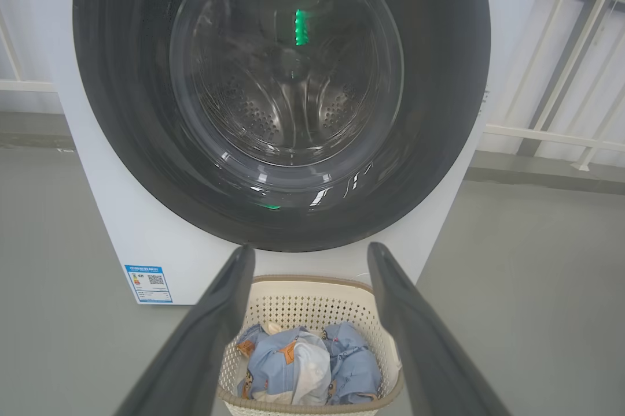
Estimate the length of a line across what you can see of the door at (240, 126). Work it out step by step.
Actual size ≈ 47.4 cm
Endpoints: (100, 126), (473, 126)
Apparent size = 473 - 100 = 373 px
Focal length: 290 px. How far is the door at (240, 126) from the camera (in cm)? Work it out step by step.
Depth = focal length * actual size / apparent size = 290 * 47.4 / 373 = 36.9 cm
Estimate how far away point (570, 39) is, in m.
1.127
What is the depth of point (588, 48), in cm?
112.7
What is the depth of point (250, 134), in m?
0.446
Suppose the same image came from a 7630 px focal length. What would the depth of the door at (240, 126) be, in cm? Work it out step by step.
Depth = focal length * actual size / apparent size = 7630 * 47.4 / 373 = 969.6 cm
